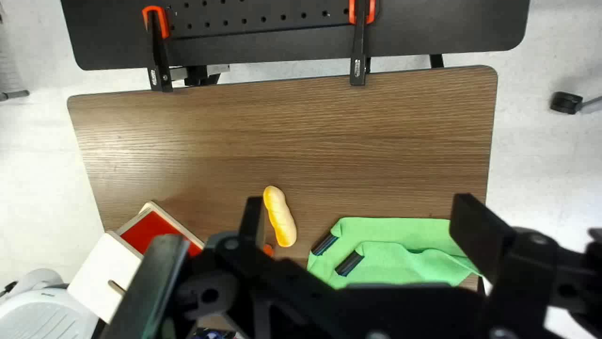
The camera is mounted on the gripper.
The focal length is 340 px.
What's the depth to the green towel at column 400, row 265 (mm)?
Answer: approximately 518 millimetres
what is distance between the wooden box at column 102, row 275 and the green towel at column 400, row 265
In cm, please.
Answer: approximately 44 centimetres
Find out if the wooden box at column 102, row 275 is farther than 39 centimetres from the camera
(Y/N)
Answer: Y
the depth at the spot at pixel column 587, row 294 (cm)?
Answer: approximately 11 centimetres
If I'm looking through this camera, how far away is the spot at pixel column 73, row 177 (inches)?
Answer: approximately 65 inches
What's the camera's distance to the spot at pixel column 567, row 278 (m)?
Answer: approximately 0.11 metres
